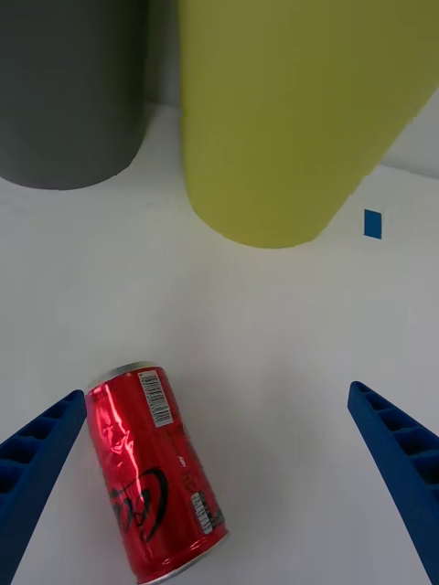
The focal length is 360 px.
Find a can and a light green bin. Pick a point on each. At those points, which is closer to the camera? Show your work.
Can: at (155, 471), depth ≈ 18.1 cm
Light green bin: at (283, 109), depth ≈ 20.6 cm
Comparison: 18.1 < 20.6
Closer to the camera: can
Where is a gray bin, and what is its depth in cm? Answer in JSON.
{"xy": [69, 82], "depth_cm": 24.1}
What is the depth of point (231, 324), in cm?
28.8
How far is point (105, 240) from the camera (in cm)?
30.8
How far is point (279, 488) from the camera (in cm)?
23.3
